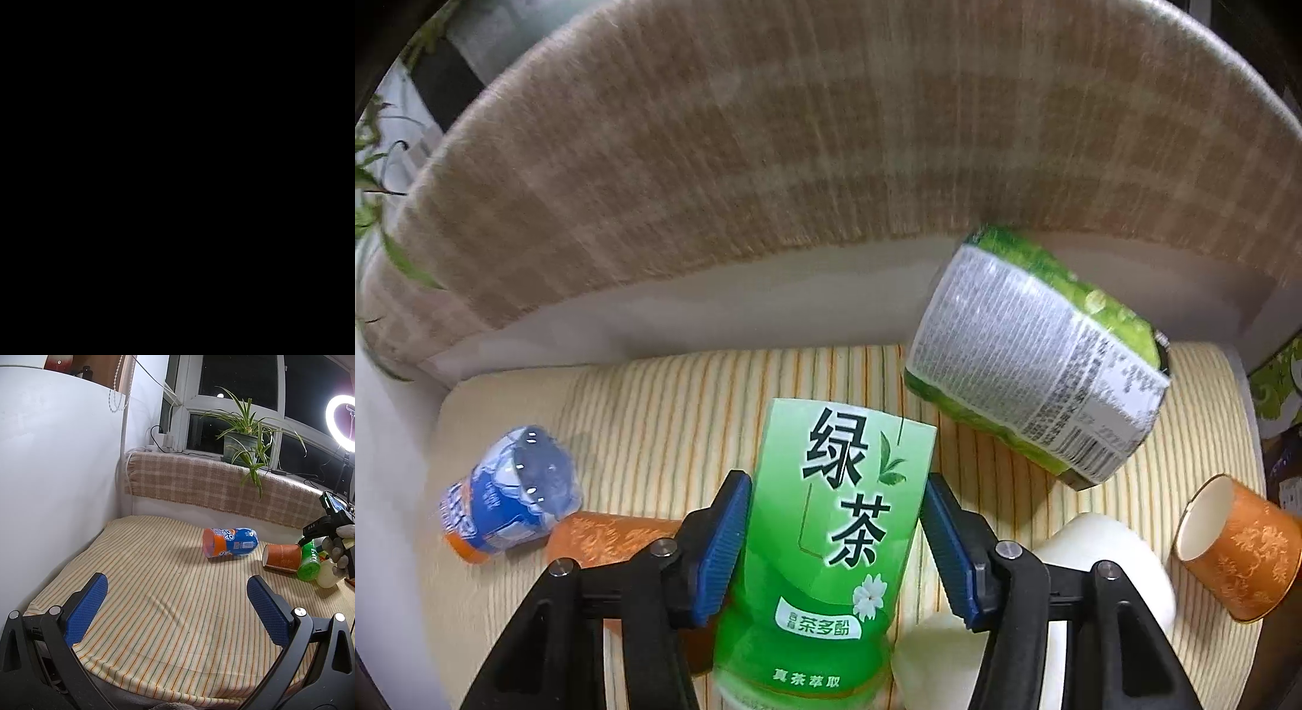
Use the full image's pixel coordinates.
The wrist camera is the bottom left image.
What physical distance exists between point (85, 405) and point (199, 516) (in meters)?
0.450

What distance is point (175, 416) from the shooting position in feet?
3.252

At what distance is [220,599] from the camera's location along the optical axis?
273mm

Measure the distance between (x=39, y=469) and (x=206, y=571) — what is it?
39.1 centimetres

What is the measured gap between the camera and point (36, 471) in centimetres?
21.2

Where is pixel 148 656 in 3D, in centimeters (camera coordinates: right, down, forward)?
(-3.6, 15.9, 17.1)

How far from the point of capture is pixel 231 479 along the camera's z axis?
0.437m

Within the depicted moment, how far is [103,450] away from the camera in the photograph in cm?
39.3

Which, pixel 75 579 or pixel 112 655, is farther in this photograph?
pixel 75 579

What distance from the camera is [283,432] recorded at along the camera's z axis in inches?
34.76

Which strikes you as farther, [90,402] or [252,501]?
[252,501]

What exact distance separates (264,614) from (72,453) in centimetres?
41.5

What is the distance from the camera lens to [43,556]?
271 mm

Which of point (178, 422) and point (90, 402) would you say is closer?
point (90, 402)

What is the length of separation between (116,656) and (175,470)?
0.460m

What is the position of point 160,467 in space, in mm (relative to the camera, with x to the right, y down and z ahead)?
(-50, -192, 471)

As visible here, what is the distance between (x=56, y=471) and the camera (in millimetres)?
261
